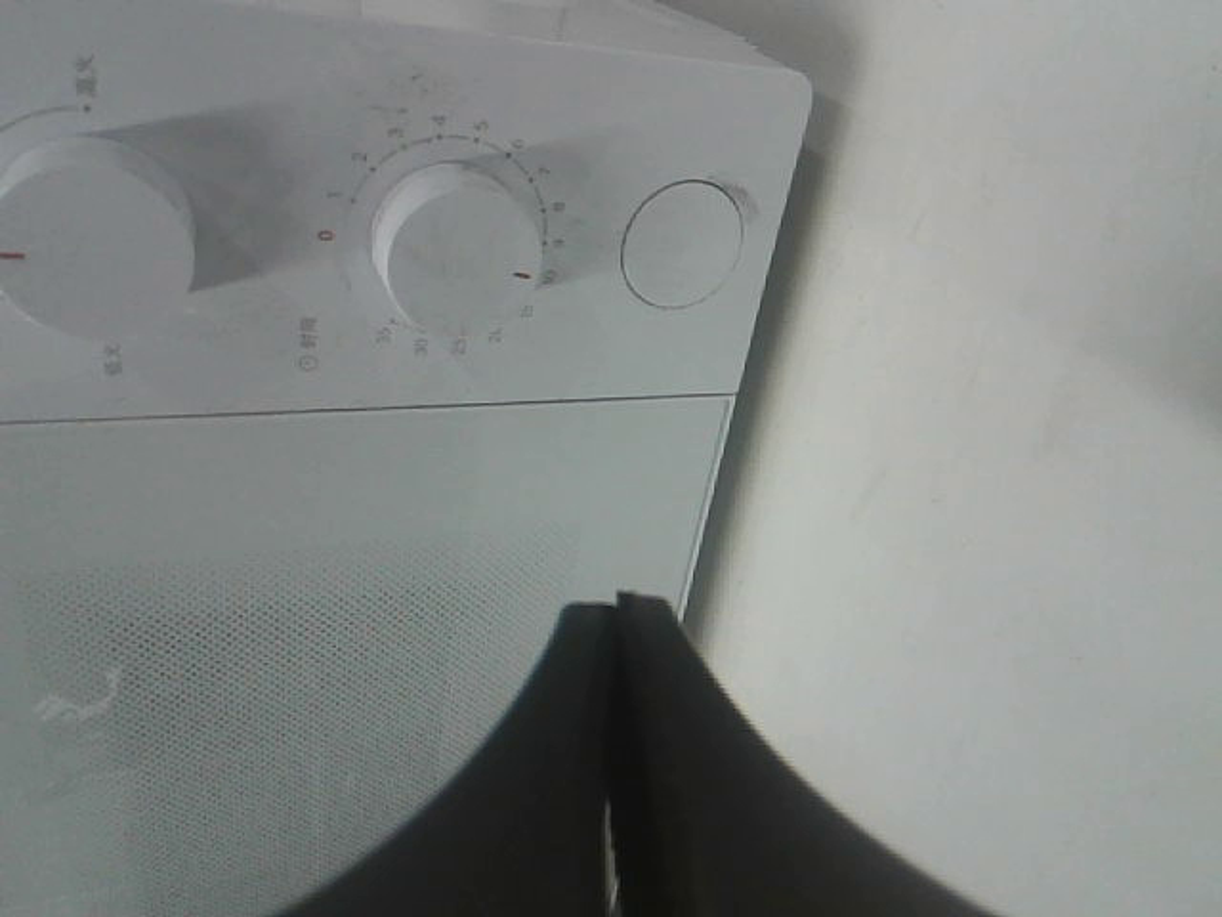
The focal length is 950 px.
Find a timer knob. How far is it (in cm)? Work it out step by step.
Location: (455, 239)
Opposite edges: (393, 189), (516, 312)
Apparent size = sqrt((516 - 393)**2 + (312 - 189)**2) = 174 px
Physical size ~ 3.9 cm
Distance from the camera = focal length * physical size / apparent size = 950 * 3.9 / 174 = 21.3 cm
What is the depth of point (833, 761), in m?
0.268
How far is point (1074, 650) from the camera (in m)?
0.192
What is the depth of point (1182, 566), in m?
0.170
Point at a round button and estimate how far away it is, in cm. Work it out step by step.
Location: (684, 234)
Opposite edges: (682, 182), (682, 306)
Apparent size = 306 - 182 = 124 px
Physical size ~ 3.4 cm
Distance from the camera = focal length * physical size / apparent size = 950 * 3.4 / 124 = 26.0 cm
